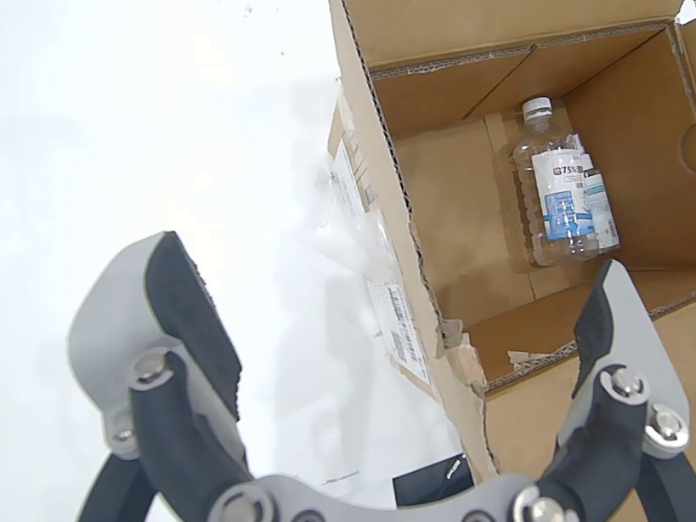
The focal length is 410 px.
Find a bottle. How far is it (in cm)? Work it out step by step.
Location: (547, 161)
Opposite edges: (535, 98), (570, 260)
Size in the image = √((570 − 535)² + (260 − 98)²) = 166 px
True size ≈ 18.0 cm
Depth = focal length × true size / size in the image = 410 × 18.0 / 166 = 44.5 cm
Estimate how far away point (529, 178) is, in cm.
43.9
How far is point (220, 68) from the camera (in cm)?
40.1
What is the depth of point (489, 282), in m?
0.453
